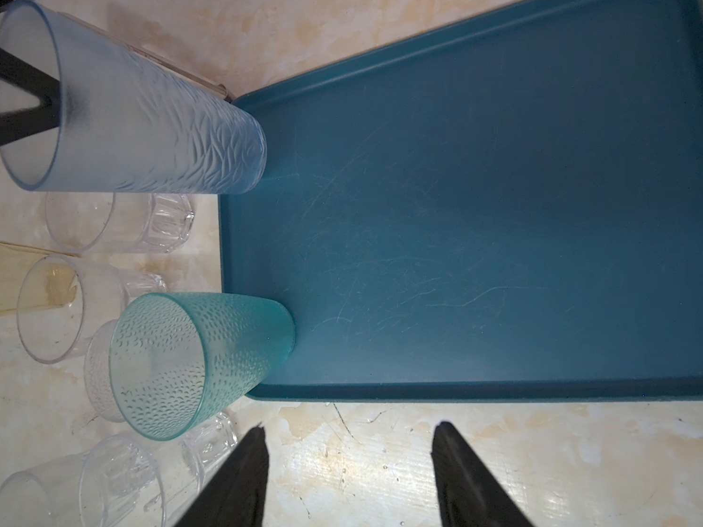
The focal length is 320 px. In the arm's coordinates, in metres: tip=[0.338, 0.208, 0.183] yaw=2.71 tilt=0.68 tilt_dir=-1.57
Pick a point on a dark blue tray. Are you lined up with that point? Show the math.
Dark blue tray: at (547, 211)
Where the gripper would land if lowered straight down: (421, 363)
Offset right in the picture: about 0.094 m
Offset up in the picture: about 0.107 m
Picture right, in the arm's axes = (cos(yaw), sin(yaw)) = (cos(2.71), sin(2.71)) = (-0.908, 0.418)
Picture up, in the arm's axes = (-sin(yaw), cos(yaw)) = (-0.418, -0.908)
Move = offset right * picture right + offset up * picture up = 0.094 * (-0.908, 0.418) + 0.107 * (-0.418, -0.908) = (-0.130, -0.058) m
Target = tip + move = (0.338, 0.208) + (-0.130, -0.058) = (0.208, 0.150) m
Distance to move = sqrt((-0.130)^2 + (-0.058)^2) = 0.142 m
Lined up (within 0.02 m)? 0.142 >= 0.02, so no
